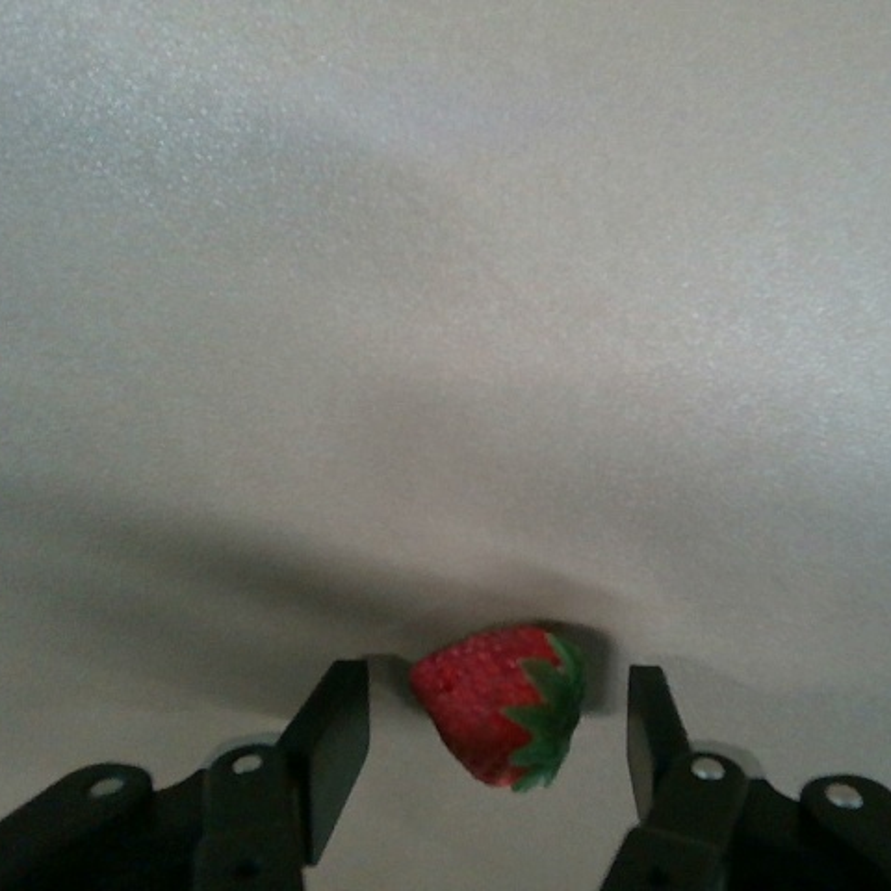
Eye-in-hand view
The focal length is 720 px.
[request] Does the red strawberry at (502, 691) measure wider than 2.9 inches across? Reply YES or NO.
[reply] NO
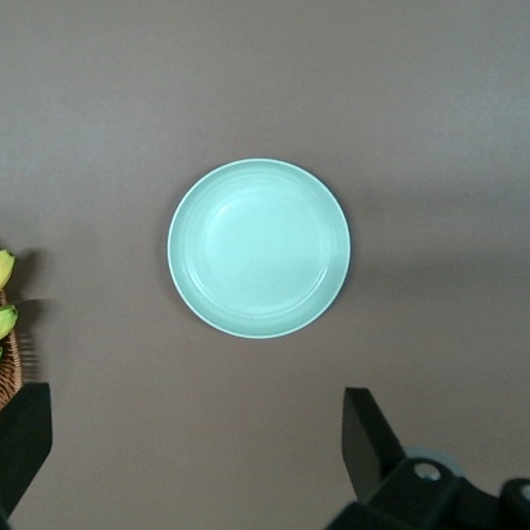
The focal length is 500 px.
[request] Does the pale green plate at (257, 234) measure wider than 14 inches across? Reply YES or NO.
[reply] NO
